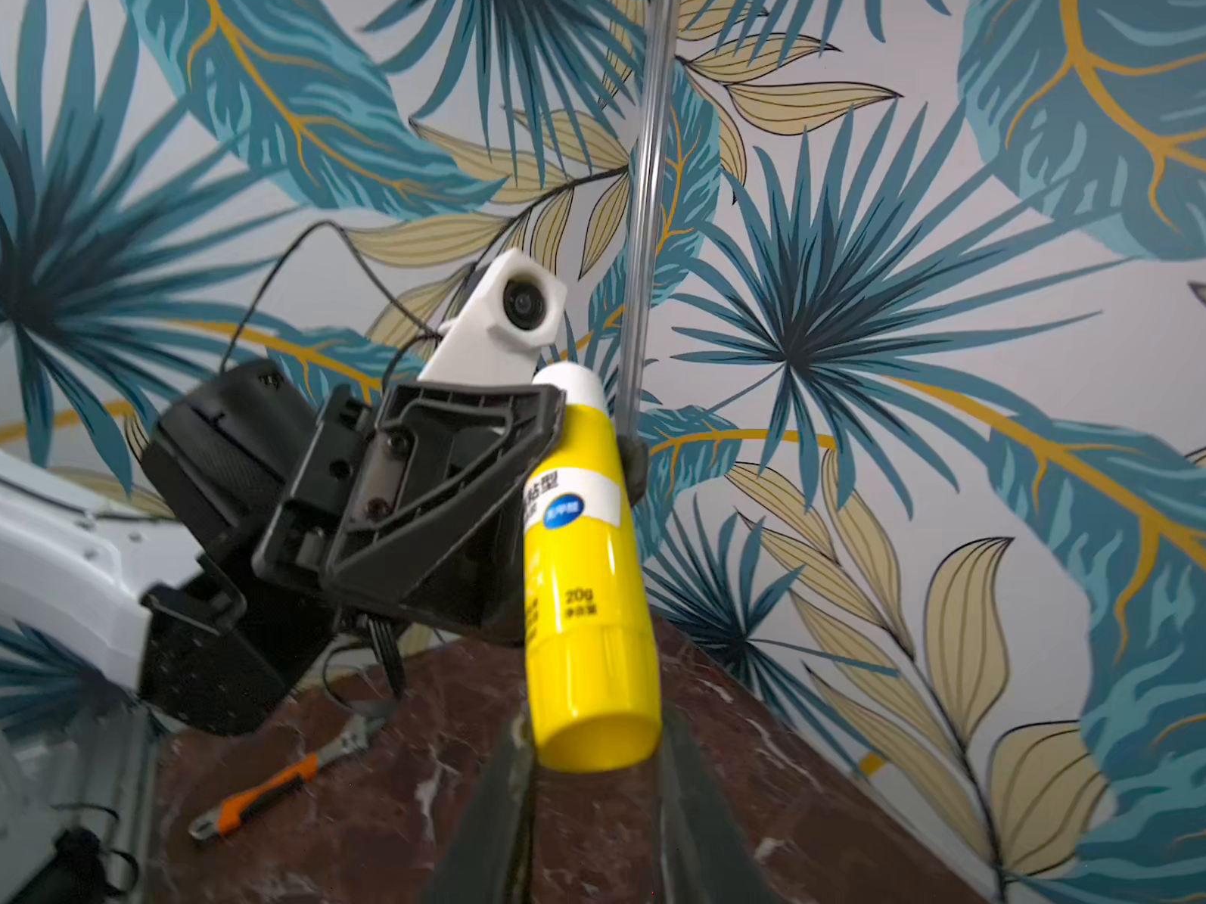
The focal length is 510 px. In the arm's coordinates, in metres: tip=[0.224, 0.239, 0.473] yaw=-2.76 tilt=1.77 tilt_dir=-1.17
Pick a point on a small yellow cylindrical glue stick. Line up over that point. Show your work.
Small yellow cylindrical glue stick: pixel (590, 631)
Spot straight below the gripper: (594, 733)
Error right in the image ≈ -0.004 m
Error up in the image ≈ -0.001 m
Image right, in the arm's axes = (cos(yaw), sin(yaw)) = (cos(-2.76), sin(-2.76)) = (-0.928, -0.372)
Image up, in the arm's axes = (-sin(yaw), cos(yaw)) = (0.372, -0.928)
Move = error right × image right + error up × image up = -0.004 × (-0.928, -0.372) + (-0.001) × (0.372, -0.928) = (0.003, 0.002) m
Goal = tip + move = (0.224, 0.239) + (0.003, 0.002) = (0.227, 0.241) m
Length of the move = √(0.003² + 0.002²) = 0.004 m
Lined up before the move (within 0.02 m)? 0.004 < 0.02, so yes
